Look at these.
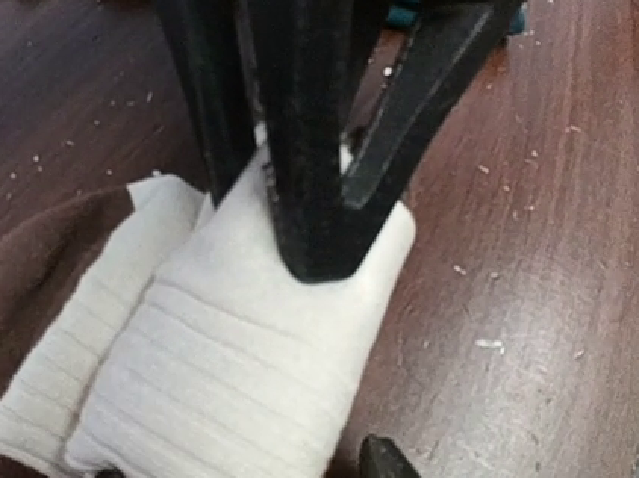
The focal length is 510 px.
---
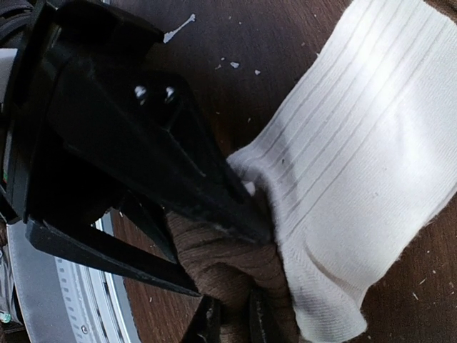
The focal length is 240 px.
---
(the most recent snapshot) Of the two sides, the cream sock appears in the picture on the right.
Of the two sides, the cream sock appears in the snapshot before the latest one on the left.
